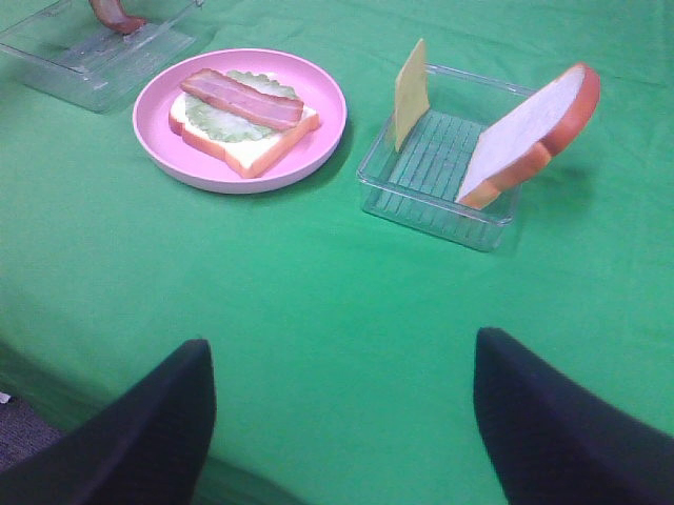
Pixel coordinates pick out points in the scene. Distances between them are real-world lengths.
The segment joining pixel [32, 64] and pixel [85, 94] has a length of 8.9 cm.
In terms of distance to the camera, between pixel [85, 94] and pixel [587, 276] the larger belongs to pixel [85, 94].
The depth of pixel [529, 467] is 9.3 cm.
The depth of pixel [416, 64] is 52.3 cm.
